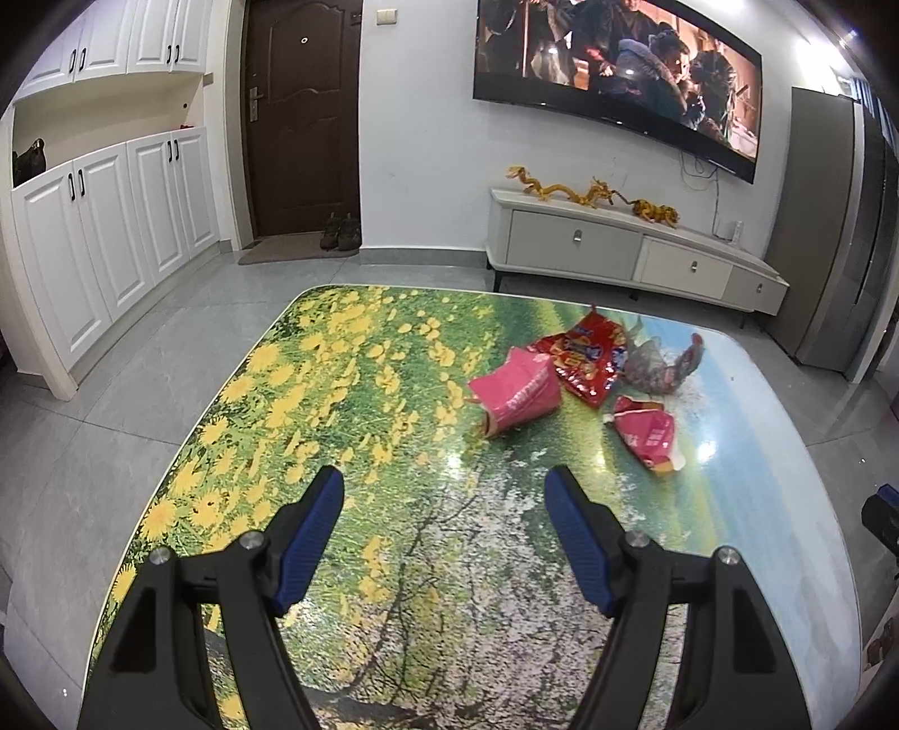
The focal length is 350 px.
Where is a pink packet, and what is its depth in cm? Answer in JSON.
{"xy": [520, 391], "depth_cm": 21.2}
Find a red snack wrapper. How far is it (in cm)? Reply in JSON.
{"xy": [647, 429], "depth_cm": 20.2}
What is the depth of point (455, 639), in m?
0.129
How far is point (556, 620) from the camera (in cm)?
13.5
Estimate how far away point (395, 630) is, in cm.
13.1
